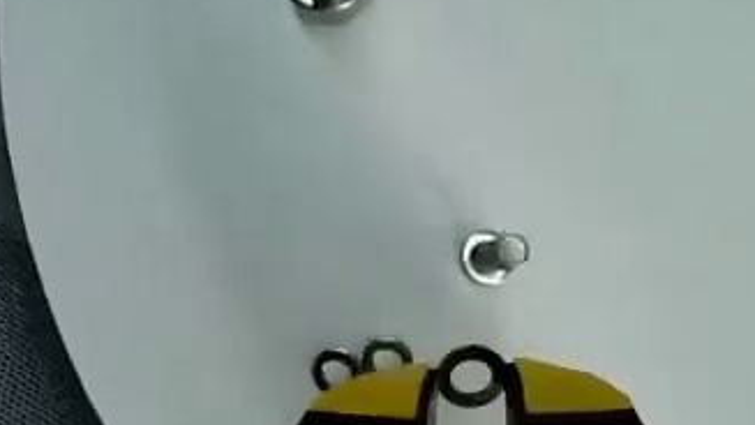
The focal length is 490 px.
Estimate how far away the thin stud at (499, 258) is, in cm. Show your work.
Physical size ≈ 2.6 cm
Endpoints: (460, 258), (527, 258)
Size in the image = 527 - 460 = 67 px
Distance = focal length · physical size / size in the image = 490 · 2.6 / 67 = 19.0 cm
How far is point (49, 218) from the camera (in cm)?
17.7
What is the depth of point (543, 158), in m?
0.196
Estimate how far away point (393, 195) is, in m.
0.190
